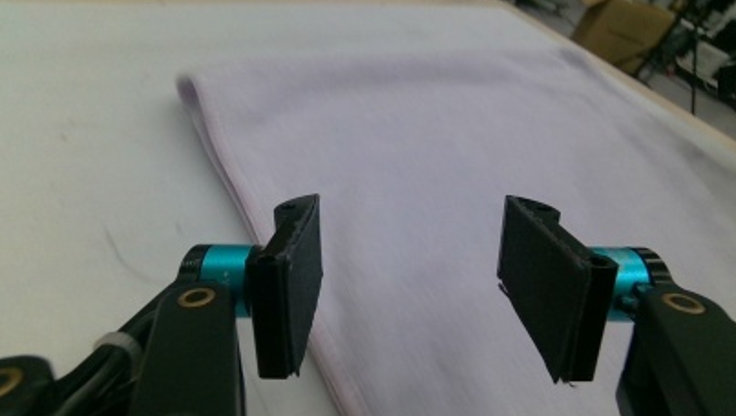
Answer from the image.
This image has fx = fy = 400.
Is it the point at (231, 112) or the point at (128, 205) that's closer to the camera? the point at (128, 205)
Is it the point at (702, 93) or the point at (77, 265) that's closer to the camera? the point at (77, 265)
Is it the point at (154, 73) or the point at (64, 161) that's closer to the camera? the point at (64, 161)
